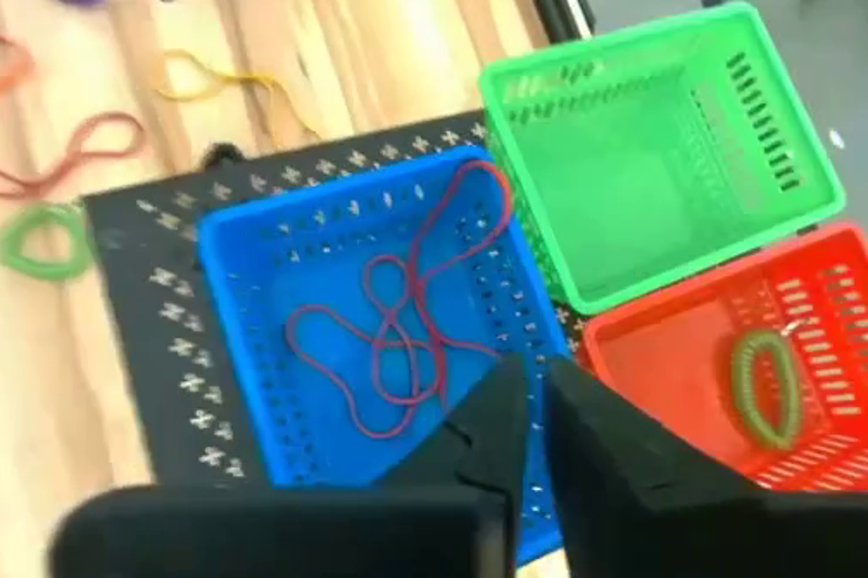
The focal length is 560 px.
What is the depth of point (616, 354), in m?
0.28
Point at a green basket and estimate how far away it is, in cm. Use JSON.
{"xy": [660, 145], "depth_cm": 31.2}
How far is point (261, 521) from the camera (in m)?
0.03
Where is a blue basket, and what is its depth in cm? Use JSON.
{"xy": [359, 313], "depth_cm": 25.3}
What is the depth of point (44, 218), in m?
0.35
